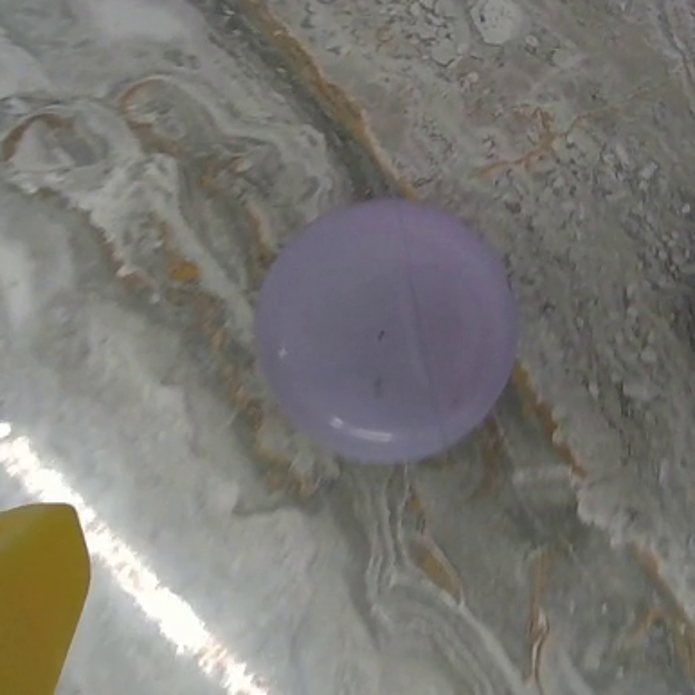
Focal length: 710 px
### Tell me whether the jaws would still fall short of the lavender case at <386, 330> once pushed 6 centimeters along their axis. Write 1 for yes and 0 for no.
0

